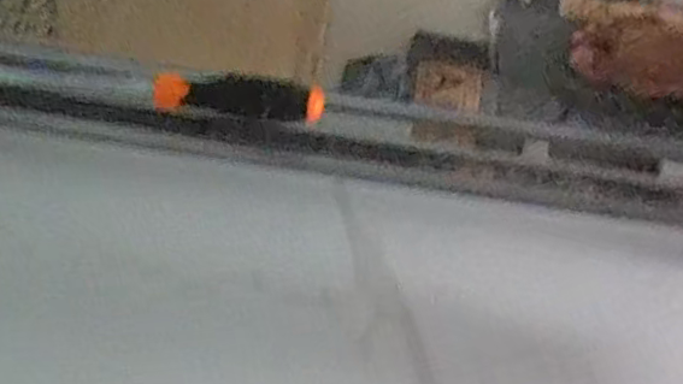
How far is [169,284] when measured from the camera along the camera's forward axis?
528 mm

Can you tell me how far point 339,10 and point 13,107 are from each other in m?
0.370

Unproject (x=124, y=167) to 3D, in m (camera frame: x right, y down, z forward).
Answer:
(-0.157, -0.017, 0.523)

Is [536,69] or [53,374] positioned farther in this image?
[536,69]

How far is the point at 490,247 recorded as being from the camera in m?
0.533

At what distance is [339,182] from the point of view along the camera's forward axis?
52.6cm

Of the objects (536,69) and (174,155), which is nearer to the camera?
(174,155)

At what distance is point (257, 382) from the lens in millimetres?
524

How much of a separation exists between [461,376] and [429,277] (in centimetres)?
7.0

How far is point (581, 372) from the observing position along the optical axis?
0.525m

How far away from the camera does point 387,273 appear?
534 millimetres

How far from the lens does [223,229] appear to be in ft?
1.733

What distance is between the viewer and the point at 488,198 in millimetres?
533

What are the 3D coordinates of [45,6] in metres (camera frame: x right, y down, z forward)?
(-0.314, -0.196, 0.746)

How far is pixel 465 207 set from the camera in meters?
0.528

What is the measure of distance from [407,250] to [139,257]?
193 millimetres

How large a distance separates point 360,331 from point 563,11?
0.387m

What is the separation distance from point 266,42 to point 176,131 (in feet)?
0.875

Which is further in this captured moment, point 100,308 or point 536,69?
point 536,69

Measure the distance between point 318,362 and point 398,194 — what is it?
0.433ft

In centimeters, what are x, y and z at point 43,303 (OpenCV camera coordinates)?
(-21.0, 7.9, 51.4)
